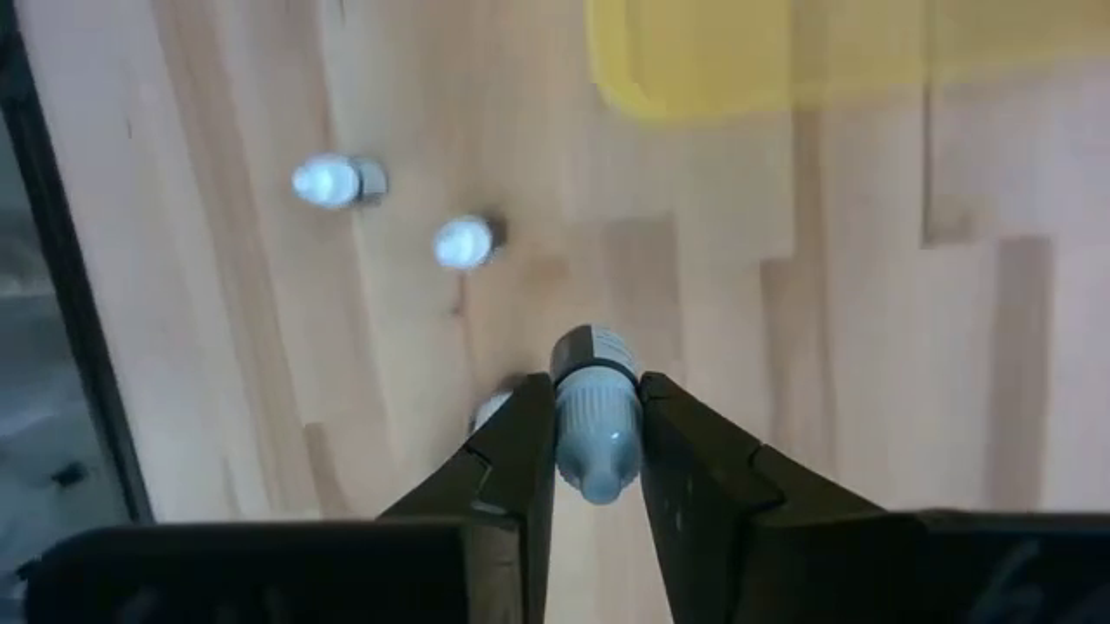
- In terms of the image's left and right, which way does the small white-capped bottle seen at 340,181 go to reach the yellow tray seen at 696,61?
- Right.
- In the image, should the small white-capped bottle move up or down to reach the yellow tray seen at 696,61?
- Up.
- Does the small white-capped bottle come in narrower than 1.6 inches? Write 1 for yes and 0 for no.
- 1
